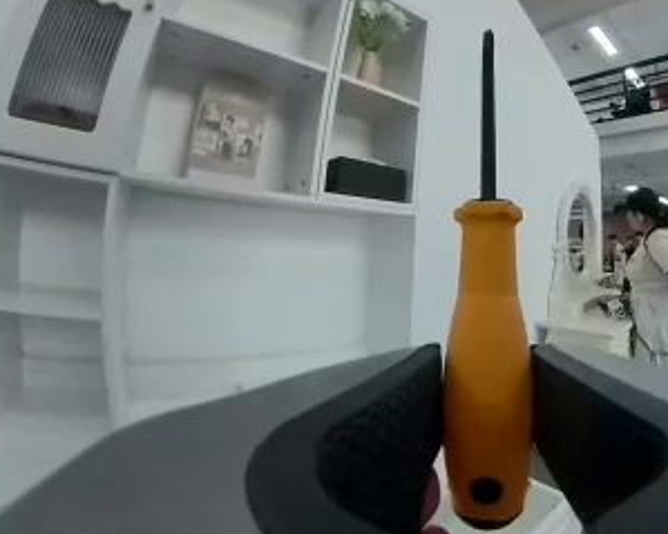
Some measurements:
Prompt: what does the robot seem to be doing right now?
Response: it seems to be picking up or moving a hand tool near some white shelves.

Prompt: How far away does the screwdriver seen at (485, 345) sit from the point where this was shot?
Response: 9.7cm

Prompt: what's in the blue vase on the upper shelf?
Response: the vase is pinkish-beige, not blue, and it has white flowers.

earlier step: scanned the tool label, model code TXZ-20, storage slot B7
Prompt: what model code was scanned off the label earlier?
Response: the model code scanned was TXZ-20.

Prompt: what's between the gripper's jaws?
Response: it's holding a screwdriver with an orange handle and a dark shaft.

Prompt: How far does the spot at (407, 443) lie from the point of view of this shot?
Response: 9.6cm

